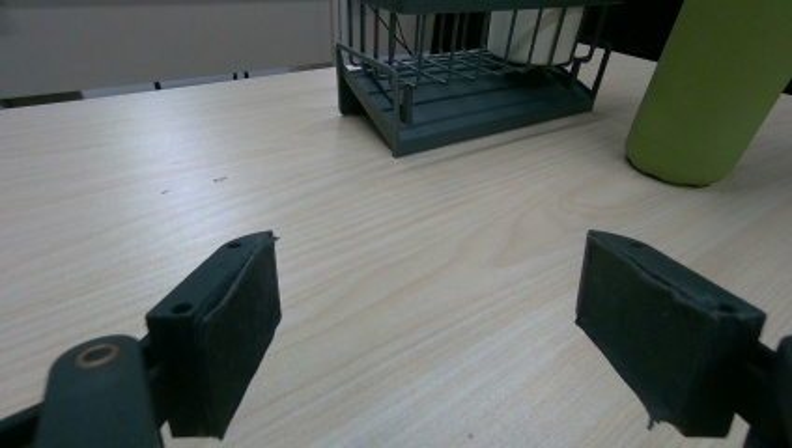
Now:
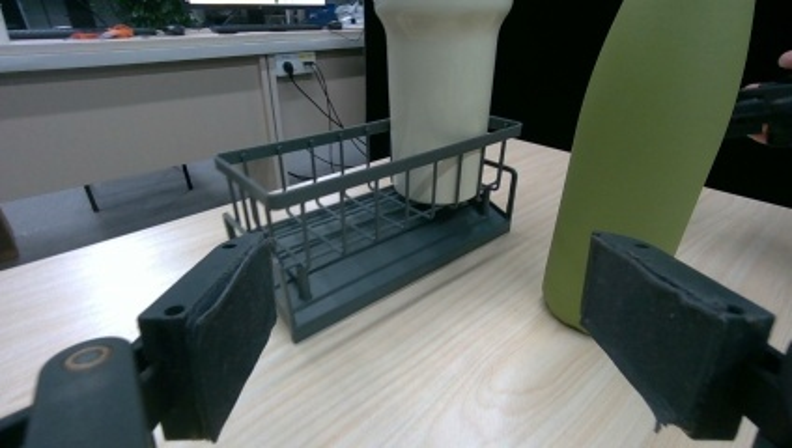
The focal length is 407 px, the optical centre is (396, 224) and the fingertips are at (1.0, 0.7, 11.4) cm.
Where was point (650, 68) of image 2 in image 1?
out of view
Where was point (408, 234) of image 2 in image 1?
[497, 92]
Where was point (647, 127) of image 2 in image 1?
out of view
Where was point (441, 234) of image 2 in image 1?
[529, 97]
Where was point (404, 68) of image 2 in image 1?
out of view
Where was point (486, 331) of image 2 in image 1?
[569, 169]
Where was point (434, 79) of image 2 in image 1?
out of view
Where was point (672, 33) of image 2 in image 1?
out of view
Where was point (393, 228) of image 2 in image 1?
[488, 78]
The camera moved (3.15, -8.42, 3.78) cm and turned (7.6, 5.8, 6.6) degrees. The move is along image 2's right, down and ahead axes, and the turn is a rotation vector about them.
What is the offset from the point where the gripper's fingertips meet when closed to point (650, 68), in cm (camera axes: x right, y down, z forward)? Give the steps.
In image 1: out of view, so can't triangulate
Estimated depth ≈ 18.6 cm
Right of the camera ≈ 11.8 cm
Down from the camera ≈ -7.2 cm
Offset = (right, down, depth) − fingertips = (11.8, -7.2, 18.6) − (1.0, 0.7, 11.4) = (10.8, -7.9, 7.2) cm
Between the fingers? no
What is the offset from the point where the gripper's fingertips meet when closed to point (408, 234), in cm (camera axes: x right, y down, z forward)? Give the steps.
In image 1: (497, 92)
Lens distortion: small
Without the rotation = (497, 92) rotated by (-7.6, -5.8, -6.6) degrees = (440, 143)
Parallax in y = 143 − 234 = -91 px
Pixels from centre = 143 − 224 = -81 px
Depth = (focal length × move down − pixels from centre × move ahead) / parallax = (407 × (-8.42) − (-81) × 3.78) / (-91) = (-3426.94 − (-306.18)) / (-91) = -3120.76 / (-91) = 34.3 cm
Right of the camera = (x − centre x) × depth / focal length = (408 − 396) × 34.3 / 407 = 1.0 cm
Down from the camera = (y − centre y) × depth / focal length = (234 − 224) × 34.3 / 407 = 0.8 cm
Offset = (right, down, depth) − fingertips = (1.0, 0.8, 34.3) − (1.0, 0.7, 11.4) = (0.0, 0.1, 22.9) cm
Between the fingers? no
